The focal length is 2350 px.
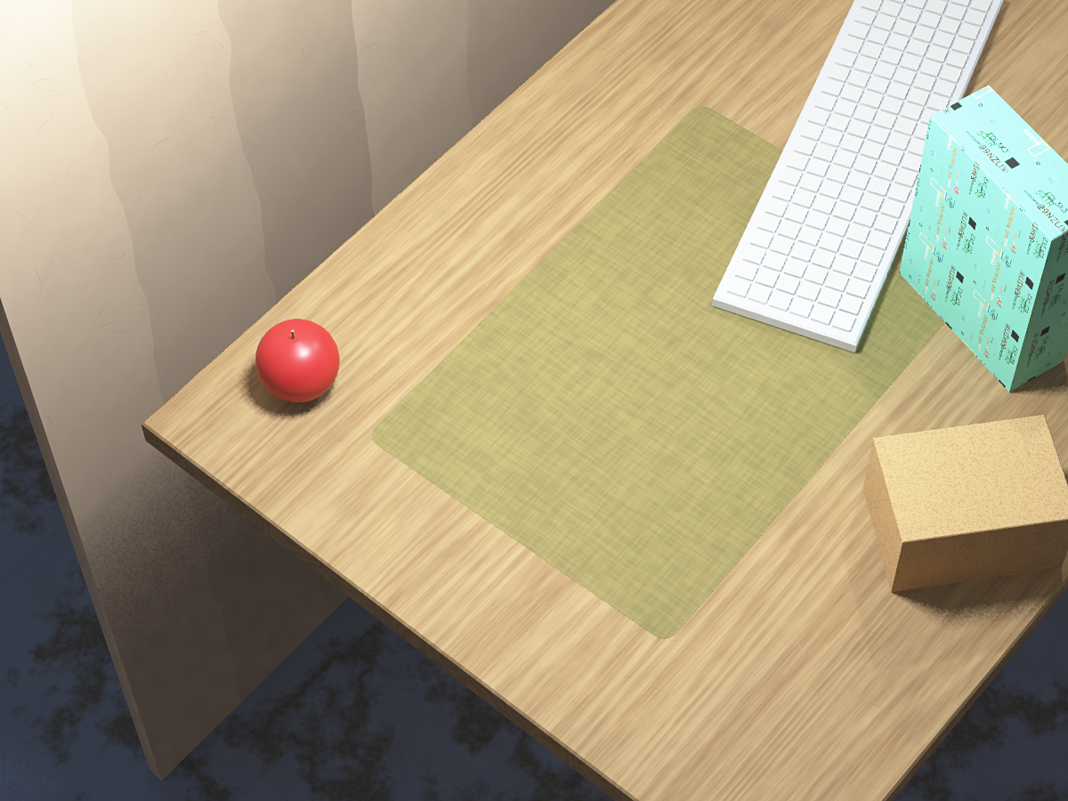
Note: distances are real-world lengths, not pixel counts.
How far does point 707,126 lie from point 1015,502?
508mm

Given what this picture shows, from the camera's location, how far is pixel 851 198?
208.1 cm

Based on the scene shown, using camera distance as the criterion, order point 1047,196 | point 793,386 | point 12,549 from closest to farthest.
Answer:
point 1047,196, point 793,386, point 12,549

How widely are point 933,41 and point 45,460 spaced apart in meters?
0.917

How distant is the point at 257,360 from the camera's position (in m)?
1.955

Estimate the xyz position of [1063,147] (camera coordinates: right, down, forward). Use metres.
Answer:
(0.481, -0.230, 2.133)

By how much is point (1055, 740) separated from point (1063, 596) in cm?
19.7

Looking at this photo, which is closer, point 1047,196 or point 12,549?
point 1047,196

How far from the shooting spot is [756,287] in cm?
202.7

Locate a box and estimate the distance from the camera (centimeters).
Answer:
(967, 503), 183.1 centimeters

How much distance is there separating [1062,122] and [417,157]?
0.660 m

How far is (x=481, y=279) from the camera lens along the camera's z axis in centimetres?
205.7

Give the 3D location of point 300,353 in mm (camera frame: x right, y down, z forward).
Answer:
(-193, -39, 1938)

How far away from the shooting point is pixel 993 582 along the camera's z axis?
6.173 ft

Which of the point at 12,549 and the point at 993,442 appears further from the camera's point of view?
the point at 12,549

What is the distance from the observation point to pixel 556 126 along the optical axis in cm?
215.4

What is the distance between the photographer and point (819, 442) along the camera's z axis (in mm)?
1957

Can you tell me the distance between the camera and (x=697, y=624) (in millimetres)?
1863
